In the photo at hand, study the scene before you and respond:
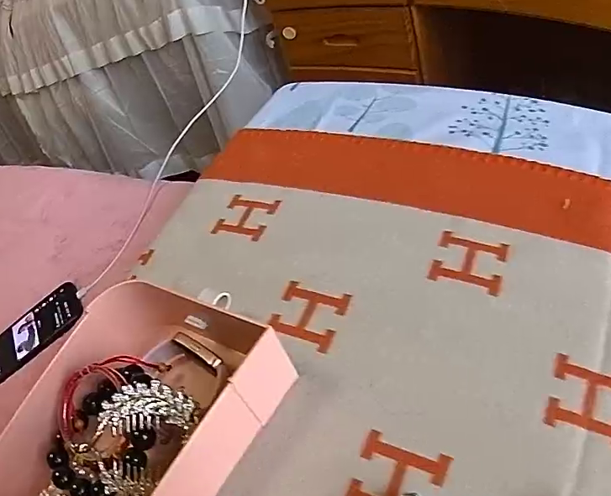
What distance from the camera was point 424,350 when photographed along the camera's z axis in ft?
0.910

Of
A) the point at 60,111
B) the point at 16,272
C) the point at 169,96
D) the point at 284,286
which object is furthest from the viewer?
the point at 60,111

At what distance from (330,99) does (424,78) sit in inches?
24.99

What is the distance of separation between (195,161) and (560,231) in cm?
129.9

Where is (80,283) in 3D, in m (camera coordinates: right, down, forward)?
(-0.294, 0.034, 0.633)

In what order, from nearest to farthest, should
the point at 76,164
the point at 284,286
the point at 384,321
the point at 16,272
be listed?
the point at 384,321
the point at 284,286
the point at 16,272
the point at 76,164

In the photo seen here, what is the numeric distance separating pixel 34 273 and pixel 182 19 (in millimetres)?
704

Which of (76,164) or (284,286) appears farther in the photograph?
(76,164)

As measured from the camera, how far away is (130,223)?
0.682 metres

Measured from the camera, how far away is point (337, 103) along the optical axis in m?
0.492

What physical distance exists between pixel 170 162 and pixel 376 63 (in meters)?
0.733

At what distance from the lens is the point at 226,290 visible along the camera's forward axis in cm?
35.1

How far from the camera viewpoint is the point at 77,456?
0.884 ft

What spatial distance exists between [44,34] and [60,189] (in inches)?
32.55

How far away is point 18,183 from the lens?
0.904 meters

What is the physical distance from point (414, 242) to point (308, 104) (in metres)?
0.231

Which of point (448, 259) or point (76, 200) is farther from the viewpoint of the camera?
point (76, 200)

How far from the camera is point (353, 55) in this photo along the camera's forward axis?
43.15 inches

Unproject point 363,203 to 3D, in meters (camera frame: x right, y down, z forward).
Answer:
(0.042, -0.033, 0.375)

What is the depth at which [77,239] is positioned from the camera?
702 millimetres

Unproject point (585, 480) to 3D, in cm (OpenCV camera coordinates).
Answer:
(13.7, 10.3, 20.3)

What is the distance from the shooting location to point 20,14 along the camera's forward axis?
1.330 m

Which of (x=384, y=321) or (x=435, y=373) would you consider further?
(x=384, y=321)
